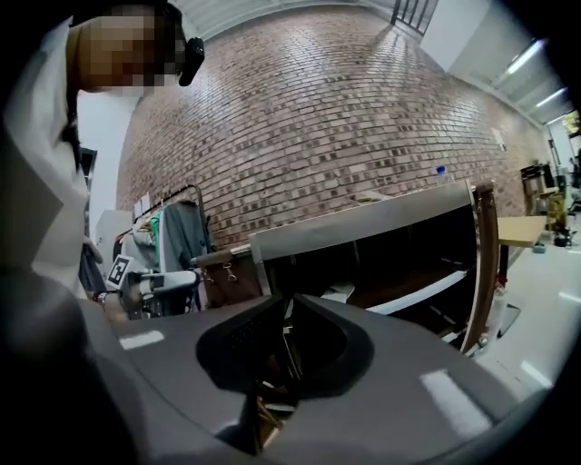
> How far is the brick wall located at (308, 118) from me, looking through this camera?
Around 31.1 in.
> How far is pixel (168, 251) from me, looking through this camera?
Around 19.7 in.
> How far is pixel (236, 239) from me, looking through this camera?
Around 36.1 in.
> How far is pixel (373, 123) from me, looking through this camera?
Around 27.8 in.
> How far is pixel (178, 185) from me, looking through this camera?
Around 39.8 in.
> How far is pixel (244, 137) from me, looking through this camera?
Around 34.6 in.
